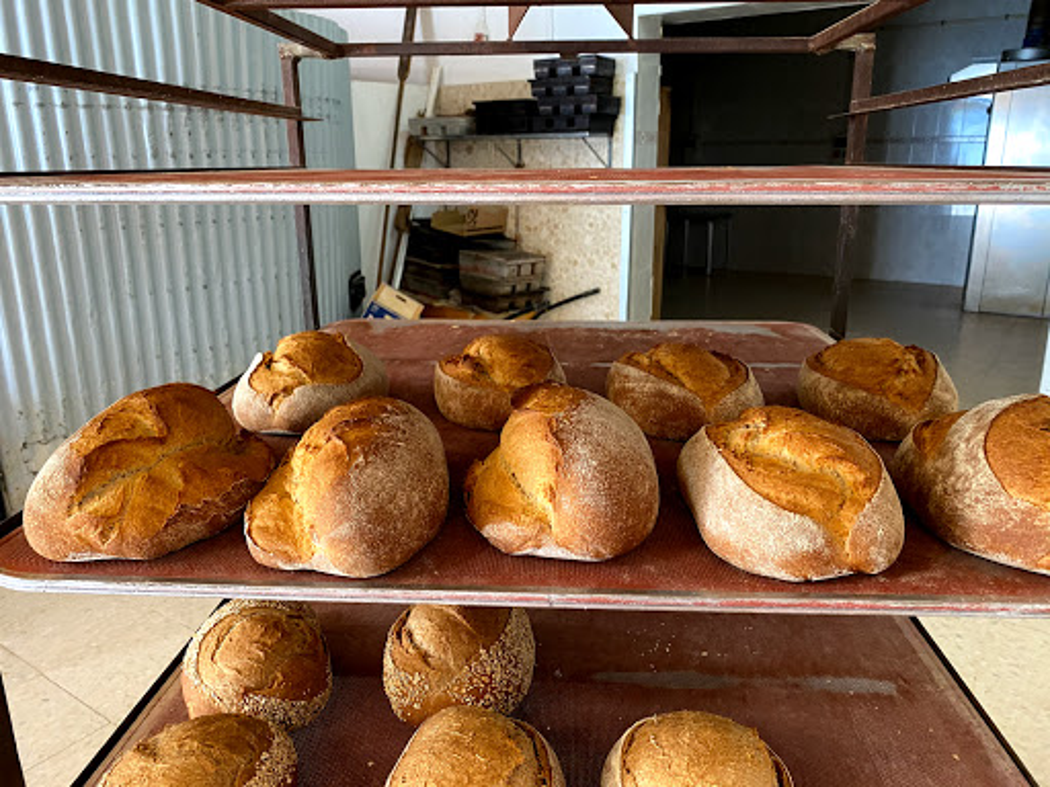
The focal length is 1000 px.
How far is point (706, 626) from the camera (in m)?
0.998
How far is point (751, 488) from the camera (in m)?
0.749
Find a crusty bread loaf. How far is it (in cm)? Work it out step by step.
Pixel: (144, 478)
Endpoints: (25, 525), (255, 437)
Size in pixels = sqrt((255 - 25)**2 + (525 - 437)**2) = 246 px
Actual size ~ 19.0 cm
Distance = focal length * actual size / size in pixels = 1000 * 19.0 / 246 = 77.2 cm
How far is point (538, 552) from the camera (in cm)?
75.8
